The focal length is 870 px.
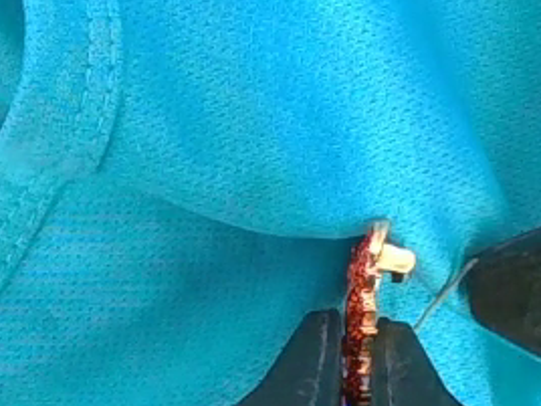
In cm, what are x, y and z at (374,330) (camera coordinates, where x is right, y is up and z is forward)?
(1.7, -2.0, 13.6)

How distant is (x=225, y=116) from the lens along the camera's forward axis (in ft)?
0.469

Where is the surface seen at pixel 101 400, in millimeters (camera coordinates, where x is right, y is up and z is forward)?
(-30, -36, 159)

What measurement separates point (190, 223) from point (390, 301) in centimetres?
3.8

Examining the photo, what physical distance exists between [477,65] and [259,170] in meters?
0.048

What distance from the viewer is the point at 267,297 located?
0.160 metres

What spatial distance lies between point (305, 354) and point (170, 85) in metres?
0.049

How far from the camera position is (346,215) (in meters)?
0.145

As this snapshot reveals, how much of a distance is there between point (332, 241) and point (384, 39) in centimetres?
3.7

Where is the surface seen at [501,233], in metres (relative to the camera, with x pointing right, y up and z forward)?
(0.043, -0.006, 0.157)

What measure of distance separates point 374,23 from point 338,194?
29 millimetres

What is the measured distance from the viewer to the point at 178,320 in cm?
16.0

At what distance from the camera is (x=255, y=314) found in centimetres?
16.0

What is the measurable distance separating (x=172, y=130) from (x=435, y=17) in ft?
0.170

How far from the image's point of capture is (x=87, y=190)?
152 mm

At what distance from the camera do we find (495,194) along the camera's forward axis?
157 mm

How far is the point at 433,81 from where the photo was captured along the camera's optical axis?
0.150 metres

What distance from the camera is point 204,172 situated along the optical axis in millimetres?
147
